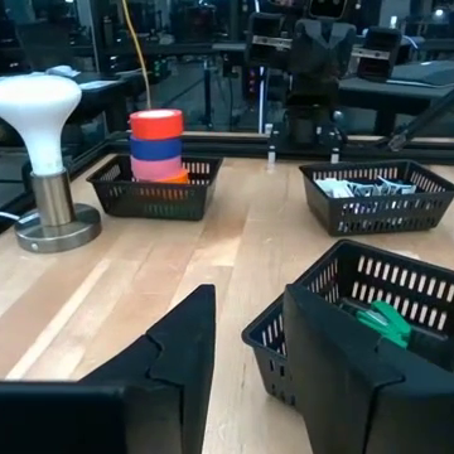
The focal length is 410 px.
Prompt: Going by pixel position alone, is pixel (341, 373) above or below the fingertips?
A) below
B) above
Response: A

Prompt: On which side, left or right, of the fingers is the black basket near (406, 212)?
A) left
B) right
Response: B

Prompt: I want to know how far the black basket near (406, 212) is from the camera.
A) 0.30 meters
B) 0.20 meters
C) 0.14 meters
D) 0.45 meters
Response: D

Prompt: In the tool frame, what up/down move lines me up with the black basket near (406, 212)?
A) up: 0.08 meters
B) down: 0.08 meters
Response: B

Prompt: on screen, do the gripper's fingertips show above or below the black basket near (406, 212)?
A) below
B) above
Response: A

